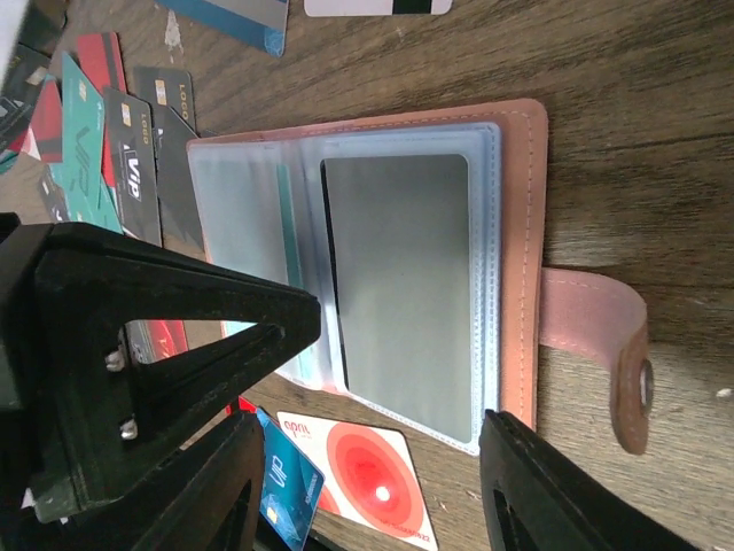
Depth reading at the spot at pixel (377, 499)? [cm]

The depth is 19.4cm.

What's the straight distance from the spot at pixel (681, 61) over to the spot at pixel (457, 292)? [cm]

Roughly 7.0cm.

Work out how far the spot at pixel (189, 48) is from the camera's viewpoint. [cm]

The depth is 18.8cm.

From this vantage point, how far off is the spot at pixel (46, 458)? [cm]

Roughly 10.5cm from the viewpoint.

Where along the depth axis is the spot at pixel (546, 264), counting from the camera? [cm]

The camera is 11.5cm from the spot at pixel (546, 264).

How far off is the spot at pixel (463, 214) from whoever took this picture? [cm]

Depth: 11.6cm.

Seen from the camera, which is farther off, the spot at pixel (457, 292) or the spot at pixel (681, 61)?

The spot at pixel (457, 292) is further.

Measure the spot at pixel (46, 458) to the spot at pixel (546, 264), straight line. [cm]

approx 13.1cm

